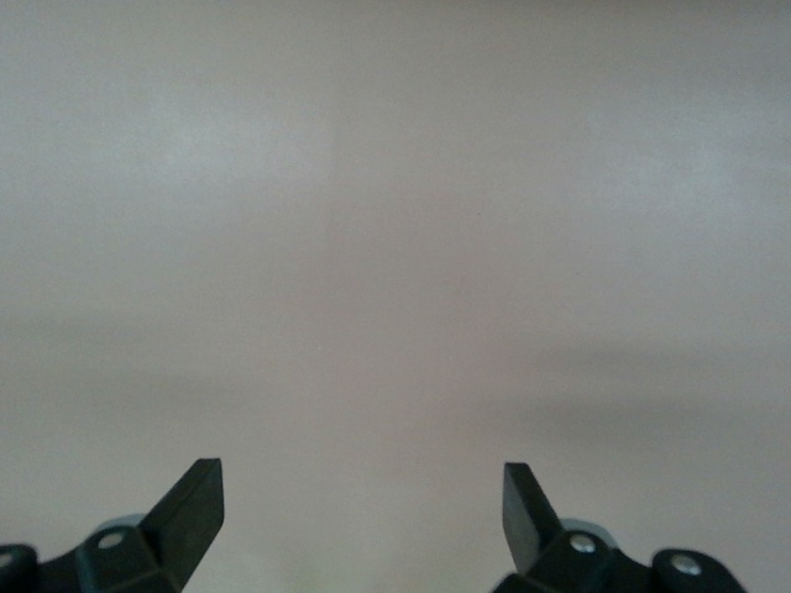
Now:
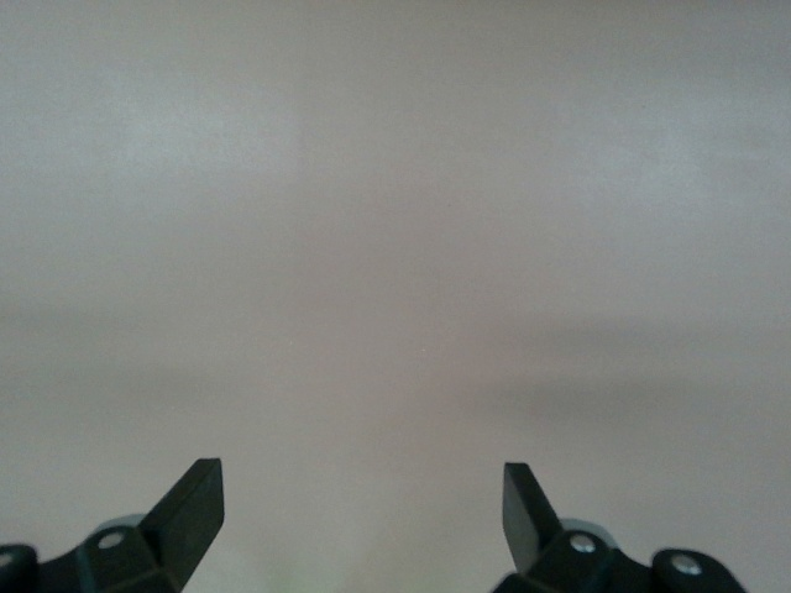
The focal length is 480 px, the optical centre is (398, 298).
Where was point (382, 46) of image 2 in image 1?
[415, 58]
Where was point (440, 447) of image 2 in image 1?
[466, 456]
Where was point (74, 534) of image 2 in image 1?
hidden
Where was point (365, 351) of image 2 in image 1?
[392, 358]
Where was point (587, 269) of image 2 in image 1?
[617, 280]
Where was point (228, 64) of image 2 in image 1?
[266, 76]
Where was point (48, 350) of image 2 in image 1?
[86, 350]
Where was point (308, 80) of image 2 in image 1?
[343, 92]
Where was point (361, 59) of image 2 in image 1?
[395, 71]
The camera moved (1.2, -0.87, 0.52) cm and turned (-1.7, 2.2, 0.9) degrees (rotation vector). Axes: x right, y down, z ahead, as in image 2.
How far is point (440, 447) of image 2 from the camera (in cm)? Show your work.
Match in image 1: (466, 456)
Lens distortion: small
Without the rotation = (466, 456) rotated by (1.7, -2.2, -0.9) degrees = (449, 439)
Parallax in x = 449 - 440 = 9 px, too small to triangulate
Depth ≈ 59.5 cm
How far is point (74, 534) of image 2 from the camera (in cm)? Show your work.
Match in image 1: hidden, so can't triangulate
Depth ≈ 62.0 cm
